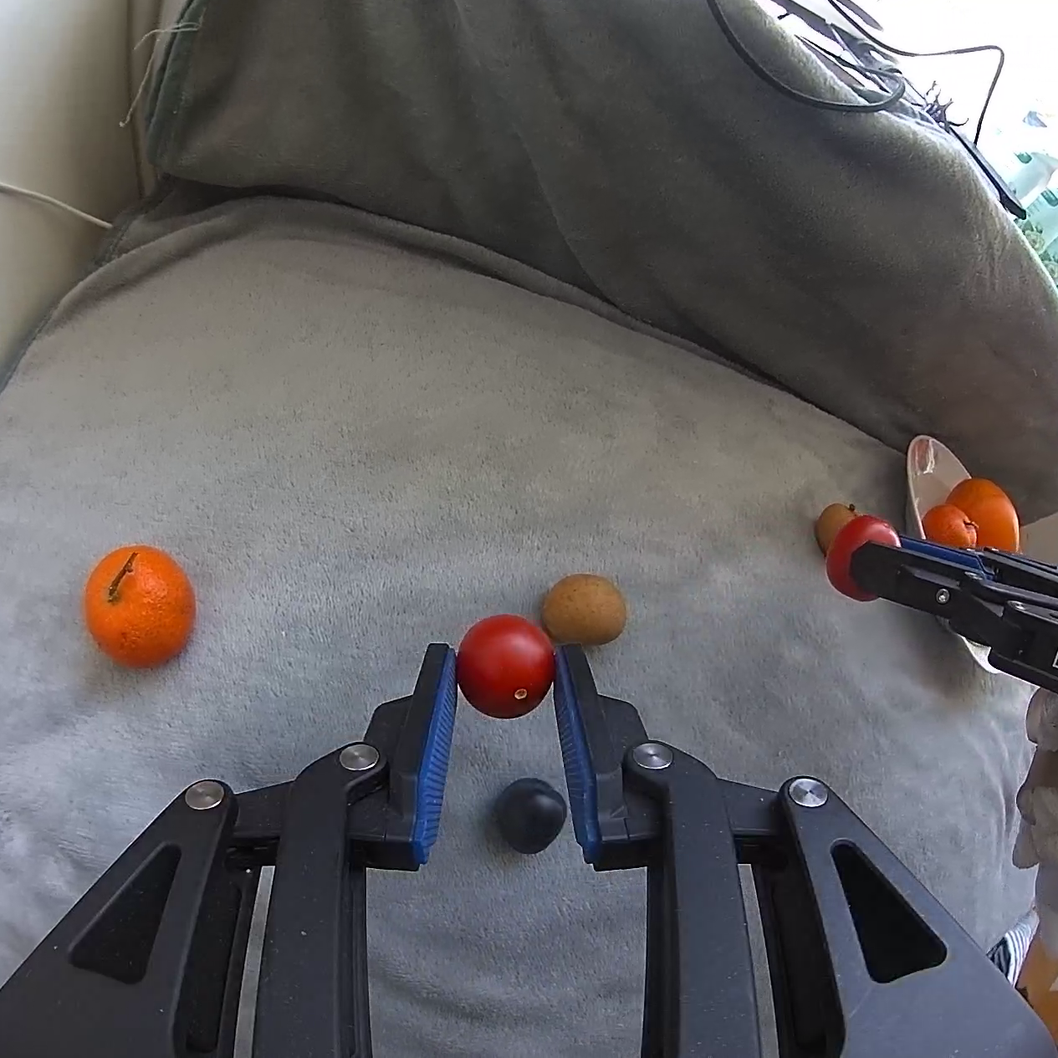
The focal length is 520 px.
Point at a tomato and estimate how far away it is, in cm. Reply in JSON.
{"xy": [503, 667], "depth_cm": 11.0}
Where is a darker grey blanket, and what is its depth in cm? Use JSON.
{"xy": [582, 127], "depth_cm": 16.8}
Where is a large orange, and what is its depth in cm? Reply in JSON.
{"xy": [136, 595], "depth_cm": 11.6}
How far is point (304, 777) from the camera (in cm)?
6.9
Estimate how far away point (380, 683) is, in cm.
15.4
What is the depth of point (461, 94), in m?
0.16
